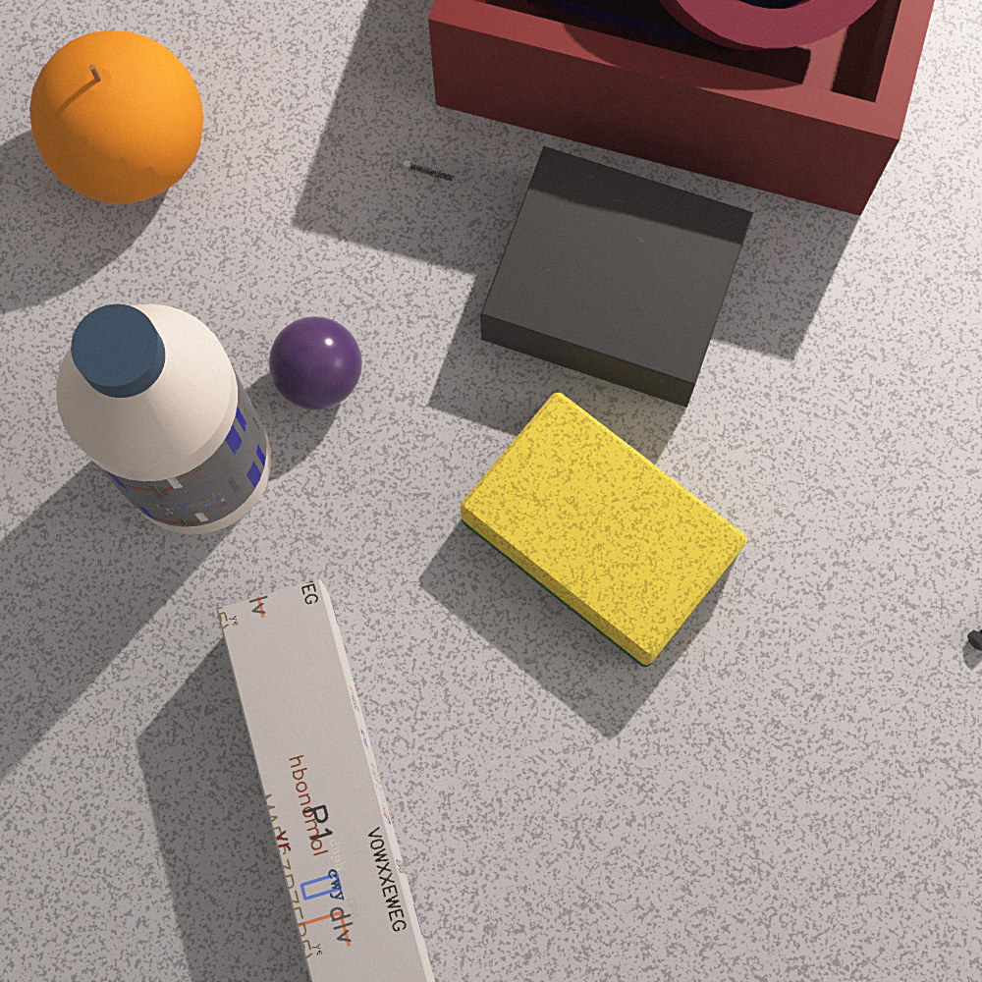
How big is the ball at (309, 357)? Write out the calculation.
Actual size ≈ 3.9 cm
Endpoints: (282, 330), (348, 396)
Apparent size = sqrt((348 - 282)^2 + (396 - 330)^2) = 93 px
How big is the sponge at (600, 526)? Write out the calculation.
Actual size ≈ 10.2 cm
Endpoints: (506, 451), (697, 604)
Apparent size = sqrt((697 - 506)^2 + (604 - 451)^2) = 245 px
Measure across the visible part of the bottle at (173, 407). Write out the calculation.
Actual size ≈ 6.3 cm
Endpoints: (103, 472), (228, 358)
Apparent size = sqrt((228 - 103)^2 + (472 - 358)^2) = 169 px
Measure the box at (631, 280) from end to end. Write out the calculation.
Actual size ≈ 9.5 cm
Endpoints: (509, 240), (719, 310)
Apparent size = sqrt((719 - 509)^2 + (310 - 240)^2) = 221 px
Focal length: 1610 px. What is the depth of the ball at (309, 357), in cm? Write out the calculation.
Distance = focal length * actual size / apparent size = 1610 * 3.9 / 93 = 67.5 cm
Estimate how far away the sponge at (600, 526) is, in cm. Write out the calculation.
Distance = focal length * actual size / apparent size = 1610 * 10.2 / 245 = 67.0 cm
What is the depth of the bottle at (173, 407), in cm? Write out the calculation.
Distance = focal length * actual size / apparent size = 1610 * 6.3 / 169 = 60.0 cm
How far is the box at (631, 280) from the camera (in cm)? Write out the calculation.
Distance = focal length * actual size / apparent size = 1610 * 9.5 / 221 = 69.2 cm
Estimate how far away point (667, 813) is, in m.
0.662
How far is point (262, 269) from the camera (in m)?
0.723
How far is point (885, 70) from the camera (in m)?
0.661
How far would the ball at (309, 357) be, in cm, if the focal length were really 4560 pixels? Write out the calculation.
Distance = focal length * actual size / apparent size = 4560 * 3.9 / 93 = 191.2 cm
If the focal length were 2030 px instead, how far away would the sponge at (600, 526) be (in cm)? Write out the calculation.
Distance = focal length * actual size / apparent size = 2030 * 10.2 / 245 = 84.5 cm
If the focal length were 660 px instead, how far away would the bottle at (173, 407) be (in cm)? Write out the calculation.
Distance = focal length * actual size / apparent size = 660 * 6.3 / 169 = 24.6 cm
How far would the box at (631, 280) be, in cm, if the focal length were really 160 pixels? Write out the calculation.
Distance = focal length * actual size / apparent size = 160 * 9.5 / 221 = 6.9 cm
